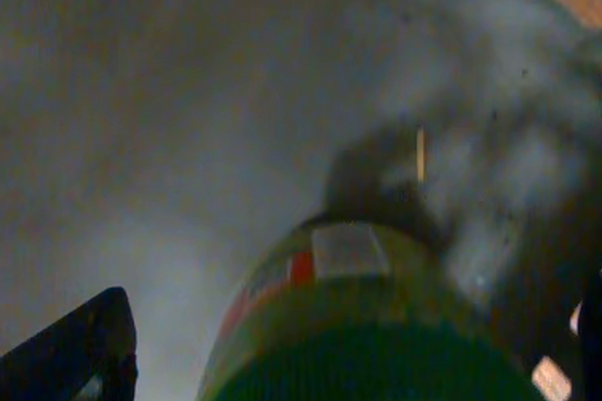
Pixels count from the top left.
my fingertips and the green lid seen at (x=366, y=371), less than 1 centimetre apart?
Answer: no
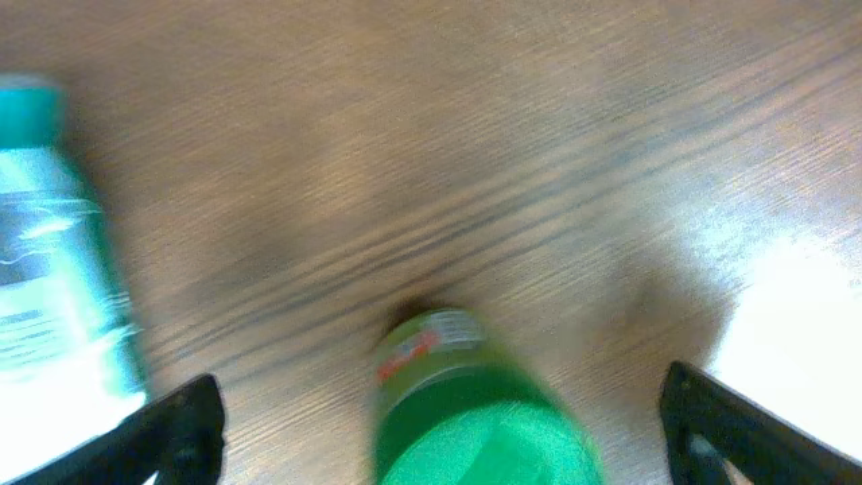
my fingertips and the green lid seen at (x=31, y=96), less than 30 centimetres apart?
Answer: yes
